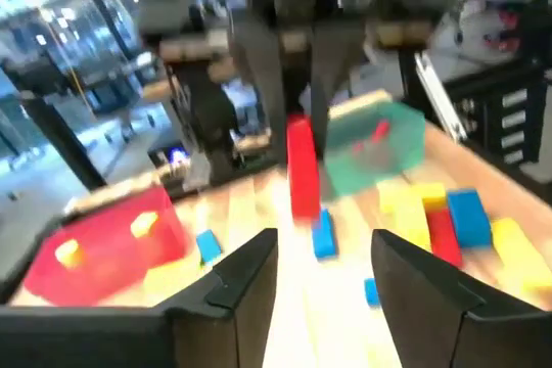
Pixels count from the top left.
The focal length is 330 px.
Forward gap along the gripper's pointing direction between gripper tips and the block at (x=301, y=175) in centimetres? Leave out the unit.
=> 5.5
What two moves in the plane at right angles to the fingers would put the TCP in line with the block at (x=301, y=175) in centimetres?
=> left by 0.9 / up by 0.6
